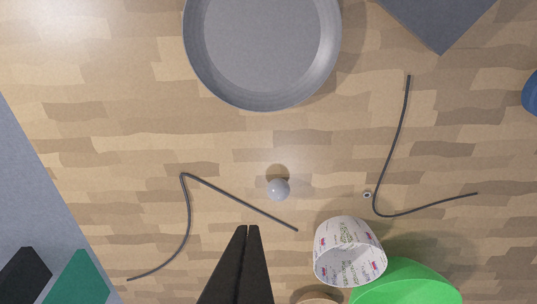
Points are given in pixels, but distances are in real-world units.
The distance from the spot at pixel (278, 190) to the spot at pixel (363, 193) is 15.8 cm.
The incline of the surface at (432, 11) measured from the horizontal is 0 degrees.
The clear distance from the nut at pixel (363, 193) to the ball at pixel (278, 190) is 13.1 cm.
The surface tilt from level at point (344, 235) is 84 degrees.
